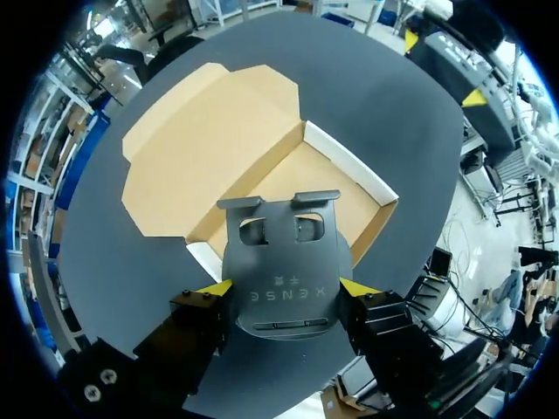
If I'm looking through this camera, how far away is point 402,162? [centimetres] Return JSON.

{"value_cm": 23.5}

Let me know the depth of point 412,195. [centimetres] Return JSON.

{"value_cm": 22.8}

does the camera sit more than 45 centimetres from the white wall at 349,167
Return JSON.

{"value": false}

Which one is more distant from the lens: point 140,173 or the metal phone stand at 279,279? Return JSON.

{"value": "point 140,173"}

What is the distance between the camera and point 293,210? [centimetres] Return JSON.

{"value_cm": 10.1}

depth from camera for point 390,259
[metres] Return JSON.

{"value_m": 0.214}

